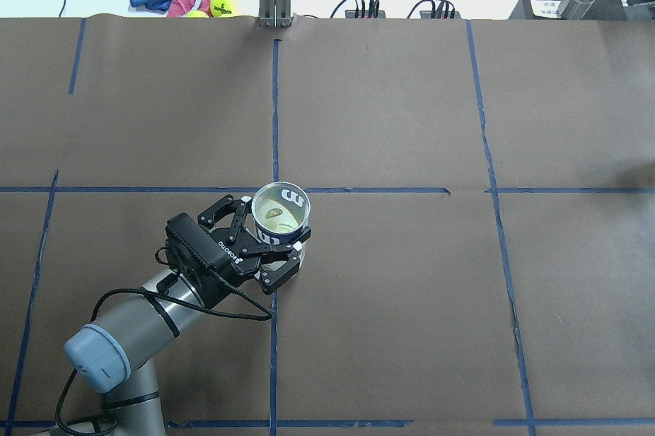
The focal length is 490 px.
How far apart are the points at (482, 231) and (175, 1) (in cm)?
87.2
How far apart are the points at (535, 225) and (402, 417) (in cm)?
41.5
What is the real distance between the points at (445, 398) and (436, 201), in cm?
34.2
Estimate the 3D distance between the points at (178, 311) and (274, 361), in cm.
26.1
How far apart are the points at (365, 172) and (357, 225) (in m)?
0.106
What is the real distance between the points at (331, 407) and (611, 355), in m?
0.461
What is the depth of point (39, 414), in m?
0.758
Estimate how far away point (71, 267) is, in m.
0.842
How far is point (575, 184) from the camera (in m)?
0.902
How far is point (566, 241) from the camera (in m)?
0.863
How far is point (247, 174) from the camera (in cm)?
90.6
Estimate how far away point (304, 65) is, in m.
0.995
